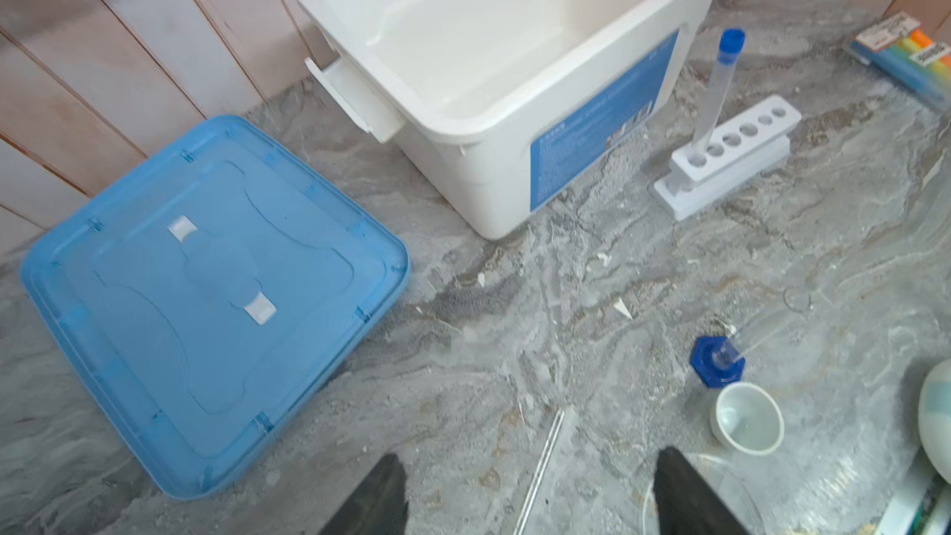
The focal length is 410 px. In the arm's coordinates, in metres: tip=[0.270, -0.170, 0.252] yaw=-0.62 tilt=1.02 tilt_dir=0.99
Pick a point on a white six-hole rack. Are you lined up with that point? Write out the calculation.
White six-hole rack: at (732, 152)
Going straight down, the gripper lands at: (548, 501)
Offset right in the picture: about 0.183 m
Offset up in the picture: about 0.260 m
Picture right, in the arm's axes = (cos(yaw), sin(yaw)) = (cos(-0.62), sin(-0.62)) = (0.814, -0.581)
Picture up, in the arm's axes = (-sin(yaw), cos(yaw)) = (0.581, 0.814)
Move = offset right * picture right + offset up * picture up = 0.183 * (0.814, -0.581) + 0.260 * (0.581, 0.814) = (0.300, 0.105) m
Goal = tip + move = (0.270, -0.170) + (0.300, 0.105) = (0.570, -0.065) m
Length of the move = sqrt(0.300^2 + 0.105^2) = 0.318 m
Lined up (within 0.02 m)? 0.318 >= 0.02, so no
